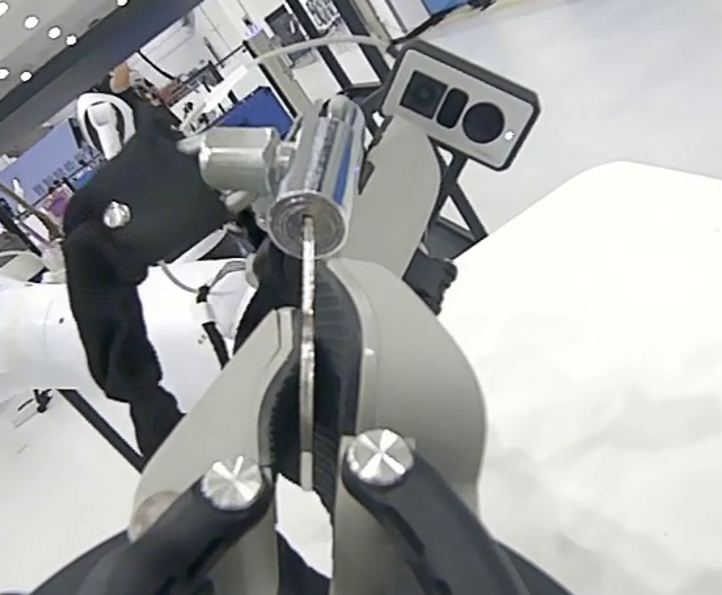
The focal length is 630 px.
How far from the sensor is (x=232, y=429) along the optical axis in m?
0.095

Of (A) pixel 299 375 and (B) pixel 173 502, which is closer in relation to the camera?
(B) pixel 173 502

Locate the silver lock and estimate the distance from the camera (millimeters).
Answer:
[311,164], 147 millimeters

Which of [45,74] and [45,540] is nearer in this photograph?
[45,74]

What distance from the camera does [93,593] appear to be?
0.230 feet

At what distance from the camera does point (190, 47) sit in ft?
15.889

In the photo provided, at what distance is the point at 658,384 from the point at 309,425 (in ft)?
1.202

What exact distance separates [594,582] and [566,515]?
48 millimetres

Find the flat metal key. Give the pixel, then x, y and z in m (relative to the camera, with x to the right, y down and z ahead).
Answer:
(304, 379), at (-0.011, 0.014, 0.108)

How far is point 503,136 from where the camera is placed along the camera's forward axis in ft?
0.912

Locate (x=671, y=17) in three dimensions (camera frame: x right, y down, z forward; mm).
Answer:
(1474, -1348, 2998)

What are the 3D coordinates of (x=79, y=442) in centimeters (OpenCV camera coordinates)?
(-141.3, 70.6, 299.9)

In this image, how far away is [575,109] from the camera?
274.9 cm

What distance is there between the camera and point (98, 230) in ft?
0.527

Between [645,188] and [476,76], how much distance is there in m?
0.403

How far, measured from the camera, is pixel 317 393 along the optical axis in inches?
4.39

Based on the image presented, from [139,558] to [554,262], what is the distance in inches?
22.48

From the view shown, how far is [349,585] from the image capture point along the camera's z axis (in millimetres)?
90

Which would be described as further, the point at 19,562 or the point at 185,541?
the point at 19,562
